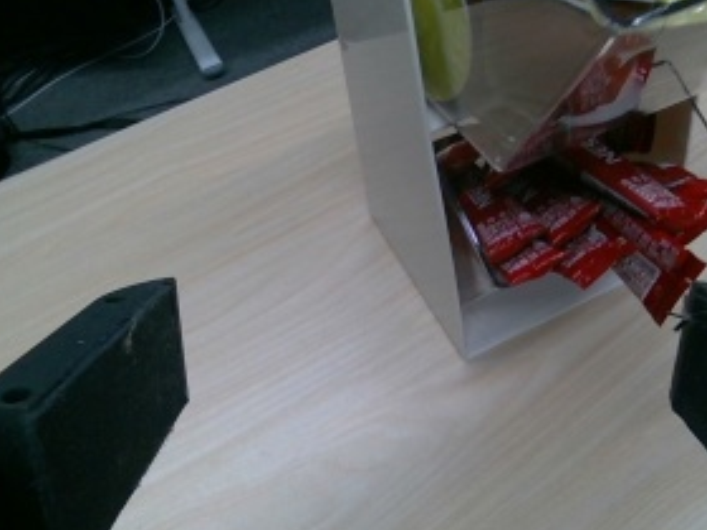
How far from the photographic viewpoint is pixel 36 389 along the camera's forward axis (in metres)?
0.064

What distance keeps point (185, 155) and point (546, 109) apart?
1.122 feet

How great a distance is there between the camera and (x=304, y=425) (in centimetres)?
27.8

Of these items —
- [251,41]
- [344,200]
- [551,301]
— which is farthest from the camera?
[251,41]

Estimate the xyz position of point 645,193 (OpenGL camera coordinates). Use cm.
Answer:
(10.8, 2.7, -19.8)

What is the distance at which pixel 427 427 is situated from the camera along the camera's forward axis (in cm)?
26.7

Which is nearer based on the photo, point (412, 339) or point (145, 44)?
point (412, 339)

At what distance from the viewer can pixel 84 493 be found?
0.069 m

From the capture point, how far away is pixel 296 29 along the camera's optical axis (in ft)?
6.128

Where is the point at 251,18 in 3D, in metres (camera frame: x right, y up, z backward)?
(-0.357, 0.866, -1.958)

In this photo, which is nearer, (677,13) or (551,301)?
(677,13)

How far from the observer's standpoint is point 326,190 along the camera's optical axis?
15.29 inches

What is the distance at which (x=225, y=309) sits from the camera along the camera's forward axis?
334 millimetres

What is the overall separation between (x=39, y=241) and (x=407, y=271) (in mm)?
268

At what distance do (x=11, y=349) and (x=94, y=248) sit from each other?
3.29 inches

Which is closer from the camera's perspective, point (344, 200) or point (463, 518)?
point (463, 518)

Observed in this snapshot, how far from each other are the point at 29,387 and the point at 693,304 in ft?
0.308

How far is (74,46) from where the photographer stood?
1.857m

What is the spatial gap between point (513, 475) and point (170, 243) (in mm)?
262

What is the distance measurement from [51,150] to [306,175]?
148.9cm

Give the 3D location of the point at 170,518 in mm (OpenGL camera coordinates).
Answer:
(-86, -120, -259)

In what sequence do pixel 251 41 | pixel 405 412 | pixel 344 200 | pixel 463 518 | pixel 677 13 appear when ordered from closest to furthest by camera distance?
pixel 677 13 < pixel 463 518 < pixel 405 412 < pixel 344 200 < pixel 251 41

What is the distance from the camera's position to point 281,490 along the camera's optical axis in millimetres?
259
